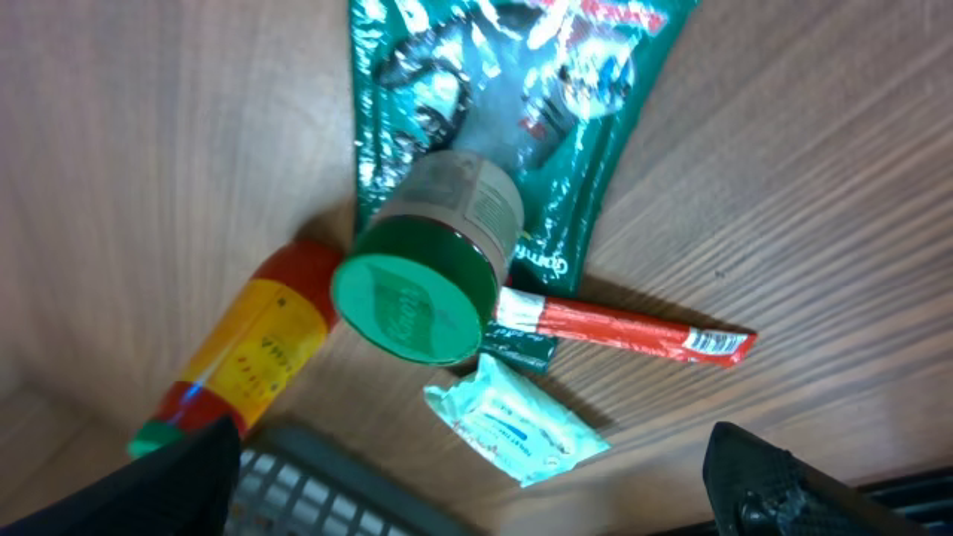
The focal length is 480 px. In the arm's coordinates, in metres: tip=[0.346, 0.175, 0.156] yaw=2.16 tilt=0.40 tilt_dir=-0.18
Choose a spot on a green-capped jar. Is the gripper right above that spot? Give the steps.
Green-capped jar: pixel (422, 273)
Where the gripper would land: (575, 125)
Error right in the picture: about -0.042 m
Error up in the picture: about -0.030 m
Picture right, in the arm's axes = (cos(yaw), sin(yaw)) = (cos(2.16), sin(2.16)) = (-0.556, 0.831)
Picture up, in the arm's axes = (-sin(yaw), cos(yaw)) = (-0.831, -0.556)
Move = error right * picture right + error up * picture up = -0.042 * (-0.556, 0.831) + (-0.030) * (-0.831, -0.556) = (0.048, -0.018) m
New position = tip + move = (0.346, 0.175) + (0.048, -0.018) = (0.394, 0.157) m
Distance to move = sqrt(0.048^2 + (-0.018)^2) = 0.051 m
Lined up (within 0.02 m)? 0.051 >= 0.02, so no
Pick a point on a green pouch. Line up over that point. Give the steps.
Green pouch: pixel (508, 81)
Where the gripper would land: (575, 125)
Error right in the picture: about -0.030 m
Error up in the picture: about 0.016 m
Picture right, in the arm's axes = (cos(yaw), sin(yaw)) = (cos(2.16), sin(2.16)) = (-0.556, 0.831)
Picture up, in the arm's axes = (-sin(yaw), cos(yaw)) = (-0.831, -0.556)
Move = error right * picture right + error up * picture up = -0.030 * (-0.556, 0.831) + 0.016 * (-0.831, -0.556) = (0.003, -0.034) m
New position = tip + move = (0.346, 0.175) + (0.003, -0.034) = (0.349, 0.141) m
Distance to move = sqrt(0.003^2 + (-0.034)^2) = 0.034 m
Lined up before the move (within 0.02 m)? 0.034 >= 0.02, so no
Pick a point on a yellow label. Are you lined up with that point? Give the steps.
Yellow label: pixel (270, 334)
Where the gripper would land: (575, 125)
Error right in the picture: about -0.145 m
Error up in the picture: about -0.115 m
Picture right, in the arm's axes = (cos(yaw), sin(yaw)) = (cos(2.16), sin(2.16)) = (-0.556, 0.831)
Picture up, in the arm's axes = (-sin(yaw), cos(yaw)) = (-0.831, -0.556)
Move = error right * picture right + error up * picture up = -0.145 * (-0.556, 0.831) + (-0.115) * (-0.831, -0.556) = (0.176, -0.057) m
New position = tip + move = (0.346, 0.175) + (0.176, -0.057) = (0.522, 0.118) m
Distance to move = sqrt(0.176^2 + (-0.057)^2) = 0.185 m
Lined up (within 0.02 m)? 0.185 >= 0.02, so no
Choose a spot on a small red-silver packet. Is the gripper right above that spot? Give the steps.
Small red-silver packet: pixel (557, 317)
Where the gripper would land: (575, 125)
Error right in the picture: about 0.006 m, after correcting for the viewing angle (in raw pixels, the point is left of the landing spot)
Error up in the picture: about -0.111 m
Picture right, in the arm's axes = (cos(yaw), sin(yaw)) = (cos(2.16), sin(2.16)) = (-0.556, 0.831)
Picture up, in the arm's axes = (-sin(yaw), cos(yaw)) = (-0.831, -0.556)
Move = error right * picture right + error up * picture up = 0.006 * (-0.556, 0.831) + (-0.111) * (-0.831, -0.556) = (0.089, 0.067) m
New position = tip + move = (0.346, 0.175) + (0.089, 0.067) = (0.435, 0.242) m
Distance to move = sqrt(0.089^2 + 0.067^2) = 0.111 m
Lined up (within 0.02 m)? 0.111 >= 0.02, so no
